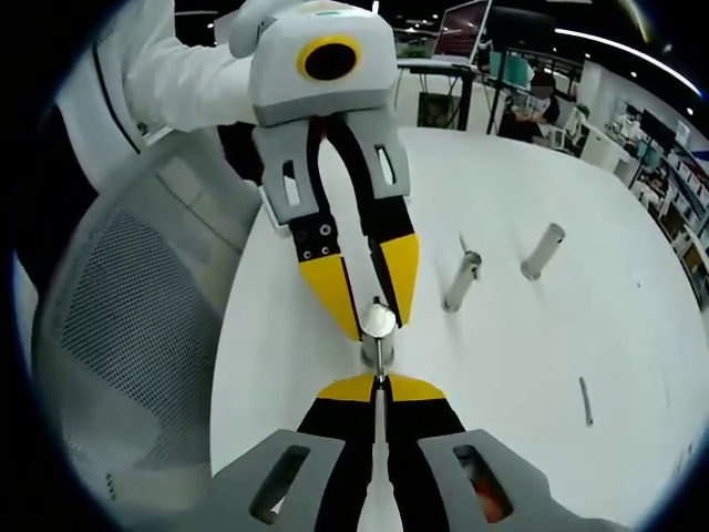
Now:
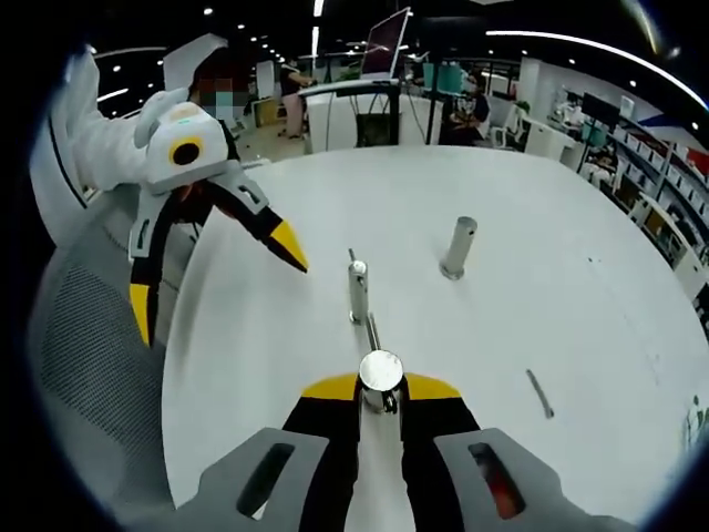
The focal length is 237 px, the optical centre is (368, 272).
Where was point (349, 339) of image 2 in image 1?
[440, 325]
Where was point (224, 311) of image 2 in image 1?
[303, 280]
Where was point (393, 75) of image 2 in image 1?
[472, 62]
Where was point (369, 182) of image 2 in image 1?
[451, 166]
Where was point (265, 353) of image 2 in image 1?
hidden
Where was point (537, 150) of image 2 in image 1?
[594, 158]
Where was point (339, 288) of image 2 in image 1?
[430, 272]
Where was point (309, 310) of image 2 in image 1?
hidden
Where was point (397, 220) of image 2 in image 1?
[481, 210]
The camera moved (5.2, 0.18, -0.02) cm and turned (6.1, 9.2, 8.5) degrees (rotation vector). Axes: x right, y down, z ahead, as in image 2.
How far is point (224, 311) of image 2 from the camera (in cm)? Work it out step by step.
Match in image 1: (303, 280)
Lens distortion: too large to triangulate
Depth by eye ≈ 20.3 cm
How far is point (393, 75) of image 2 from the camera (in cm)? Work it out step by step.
Match in image 1: (472, 62)
Lens distortion: too large to triangulate
Depth by eye ≈ 44.7 cm
